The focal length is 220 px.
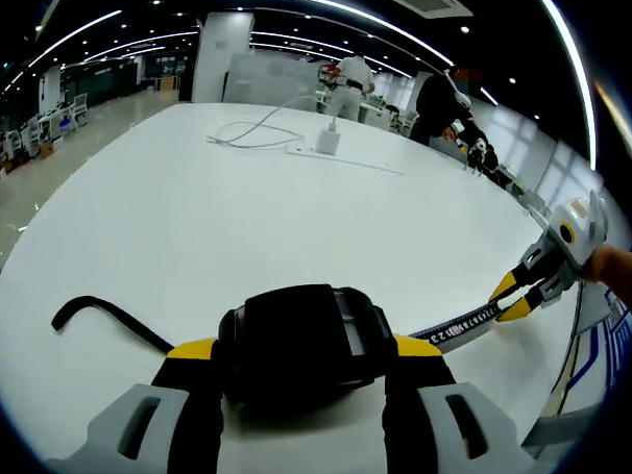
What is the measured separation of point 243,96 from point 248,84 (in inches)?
2.52

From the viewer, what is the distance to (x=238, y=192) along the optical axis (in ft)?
0.898

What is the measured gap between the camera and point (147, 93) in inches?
127.56

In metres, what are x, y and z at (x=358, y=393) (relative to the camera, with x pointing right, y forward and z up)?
(0.031, 0.127, -0.111)

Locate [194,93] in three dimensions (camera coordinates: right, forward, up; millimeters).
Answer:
(-2425, 3257, 2919)

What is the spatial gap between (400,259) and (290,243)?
0.132 m

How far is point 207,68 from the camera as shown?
9.872 ft

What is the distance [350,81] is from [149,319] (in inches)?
113.26

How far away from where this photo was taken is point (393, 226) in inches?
11.95

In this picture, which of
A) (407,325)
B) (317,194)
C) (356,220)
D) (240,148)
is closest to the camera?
(407,325)

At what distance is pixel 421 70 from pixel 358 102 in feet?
15.018

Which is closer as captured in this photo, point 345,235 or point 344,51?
point 345,235

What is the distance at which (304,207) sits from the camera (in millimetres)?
281

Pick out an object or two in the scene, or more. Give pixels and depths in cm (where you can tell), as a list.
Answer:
- strap (120, 315)
- case (307, 340): 7.1 cm

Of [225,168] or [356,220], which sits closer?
[356,220]

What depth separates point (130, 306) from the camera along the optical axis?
0.406ft

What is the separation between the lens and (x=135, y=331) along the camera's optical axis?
0.102 meters

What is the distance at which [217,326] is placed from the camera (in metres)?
0.141
